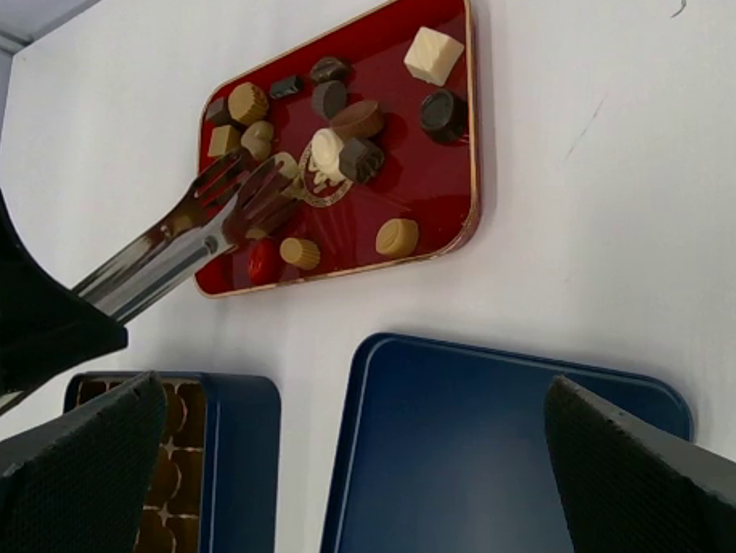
1. Which side of the red sweet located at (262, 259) is its near side to the gripper, right or left, as the camera sees it?
right
2. In a left-right flipped copy of this image, is the red sweet to the right or left of the gripper?
right
